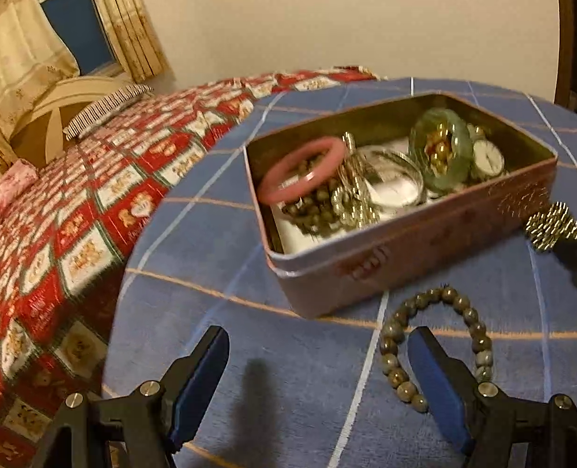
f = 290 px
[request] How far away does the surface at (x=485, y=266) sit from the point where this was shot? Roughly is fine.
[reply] Approximately 139 millimeters
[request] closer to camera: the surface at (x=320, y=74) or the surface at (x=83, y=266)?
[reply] The surface at (x=83, y=266)
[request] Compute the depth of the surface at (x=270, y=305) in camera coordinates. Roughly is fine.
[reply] Approximately 161 millimeters
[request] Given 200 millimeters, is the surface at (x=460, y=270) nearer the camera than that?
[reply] Yes
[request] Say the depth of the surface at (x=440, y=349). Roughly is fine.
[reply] Approximately 85 millimeters
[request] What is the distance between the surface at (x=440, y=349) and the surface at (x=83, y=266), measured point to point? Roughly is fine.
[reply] Approximately 370 millimeters
